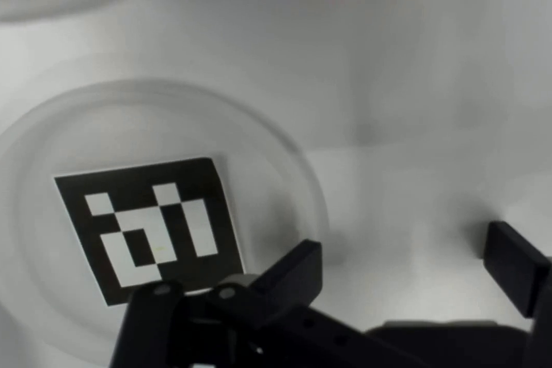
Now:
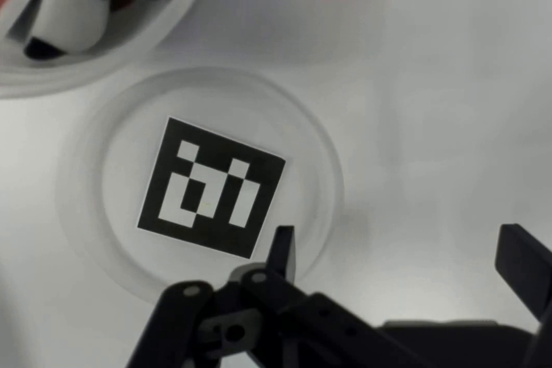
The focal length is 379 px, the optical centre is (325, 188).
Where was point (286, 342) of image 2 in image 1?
on the gripper
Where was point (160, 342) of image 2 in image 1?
on the gripper
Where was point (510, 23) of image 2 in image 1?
out of view
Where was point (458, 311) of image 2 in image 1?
hidden
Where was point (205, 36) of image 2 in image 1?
out of view
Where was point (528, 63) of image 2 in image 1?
out of view
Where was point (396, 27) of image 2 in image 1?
out of view
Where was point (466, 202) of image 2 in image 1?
out of view
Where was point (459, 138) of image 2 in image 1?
out of view
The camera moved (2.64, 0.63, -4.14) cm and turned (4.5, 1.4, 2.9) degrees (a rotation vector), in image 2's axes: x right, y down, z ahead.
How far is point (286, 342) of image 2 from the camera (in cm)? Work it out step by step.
Same point in image 1: it moves with the camera, so can't triangulate
Depth by eye ≈ 9.5 cm
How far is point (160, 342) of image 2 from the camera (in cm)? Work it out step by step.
Same point in image 1: it moves with the camera, so can't triangulate
Depth by eye ≈ 8.8 cm
